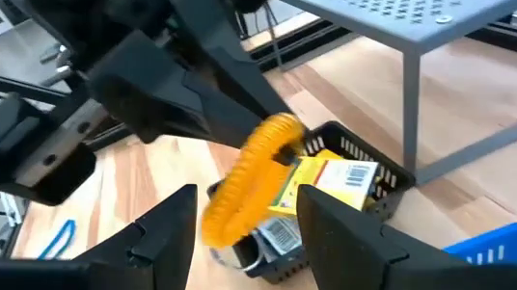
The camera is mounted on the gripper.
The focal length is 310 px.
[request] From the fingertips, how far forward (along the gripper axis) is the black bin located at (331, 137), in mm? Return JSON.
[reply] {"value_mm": 217}
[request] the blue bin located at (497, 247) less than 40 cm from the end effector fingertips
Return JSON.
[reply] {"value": true}
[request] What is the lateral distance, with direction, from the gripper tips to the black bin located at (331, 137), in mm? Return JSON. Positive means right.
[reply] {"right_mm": 109}
